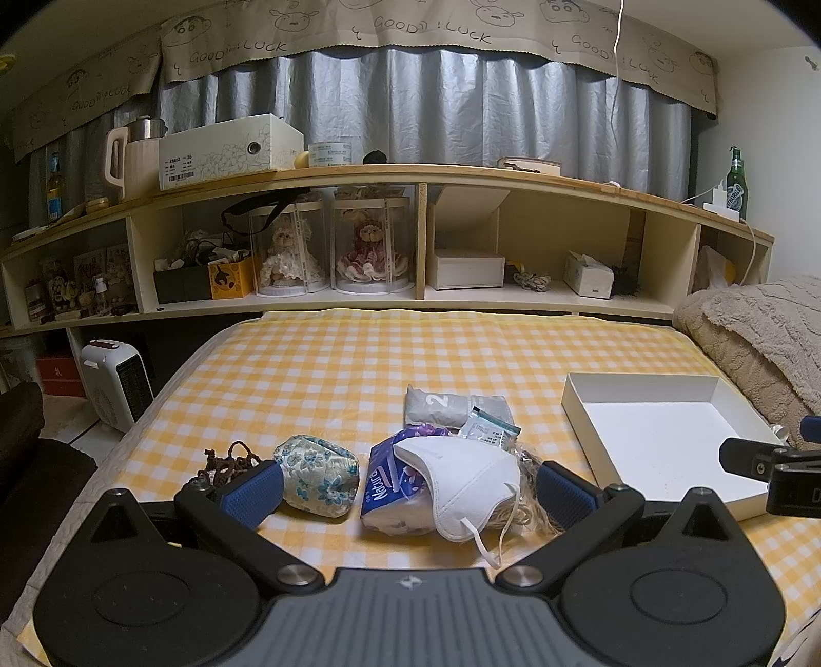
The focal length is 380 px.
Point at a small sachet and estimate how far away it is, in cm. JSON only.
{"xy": [488, 426], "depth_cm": 45.7}
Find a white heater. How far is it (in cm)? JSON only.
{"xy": [116, 383], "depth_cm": 64.4}
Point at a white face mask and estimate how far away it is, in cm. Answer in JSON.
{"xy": [465, 480], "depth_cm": 31.8}
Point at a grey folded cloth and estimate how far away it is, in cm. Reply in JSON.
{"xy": [454, 406], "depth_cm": 48.6}
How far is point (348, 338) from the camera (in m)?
0.668
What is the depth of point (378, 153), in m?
0.741
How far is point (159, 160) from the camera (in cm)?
56.3
